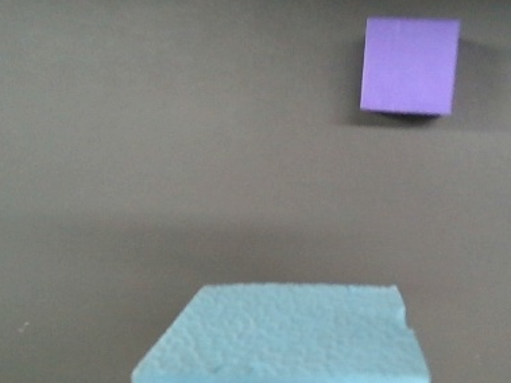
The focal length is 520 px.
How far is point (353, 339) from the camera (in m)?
0.115
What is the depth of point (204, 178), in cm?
44.1
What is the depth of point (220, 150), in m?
0.433
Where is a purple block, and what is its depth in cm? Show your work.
Location: (411, 53)
Opposite edges: (406, 114), (414, 20)
Size in the image = √((414 - 406)² + (114 - 20)²) = 94 px
Actual size ≈ 5.9 cm
Depth = focal length × actual size / size in the image = 520 × 5.9 / 94 = 32.6 cm
